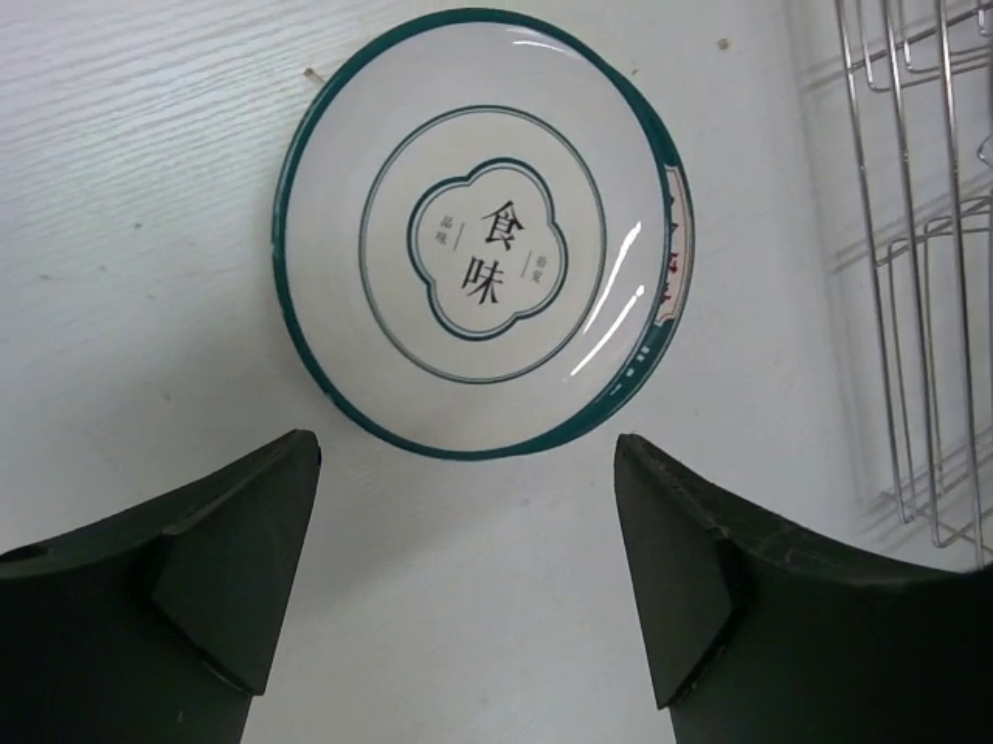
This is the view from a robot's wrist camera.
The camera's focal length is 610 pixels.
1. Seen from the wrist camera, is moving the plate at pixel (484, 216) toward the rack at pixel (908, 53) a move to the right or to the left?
right
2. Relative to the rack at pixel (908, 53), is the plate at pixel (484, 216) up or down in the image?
down
